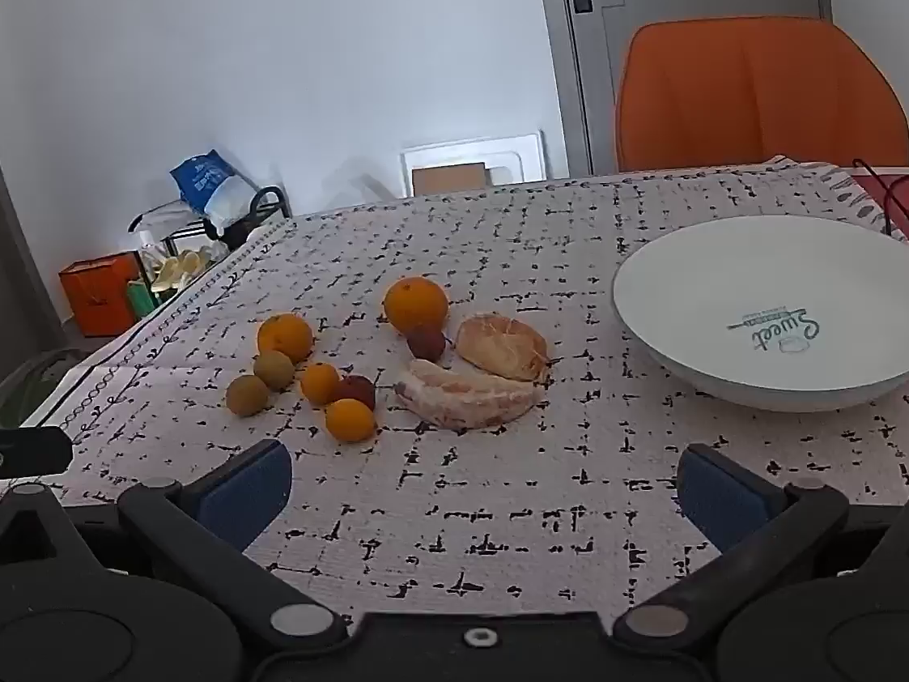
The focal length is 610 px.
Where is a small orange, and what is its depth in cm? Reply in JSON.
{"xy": [416, 302], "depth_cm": 39.9}
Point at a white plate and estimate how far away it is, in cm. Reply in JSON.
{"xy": [771, 313], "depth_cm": 34.4}
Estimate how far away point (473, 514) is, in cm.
25.6
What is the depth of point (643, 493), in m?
0.247
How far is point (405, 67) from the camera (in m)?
1.801
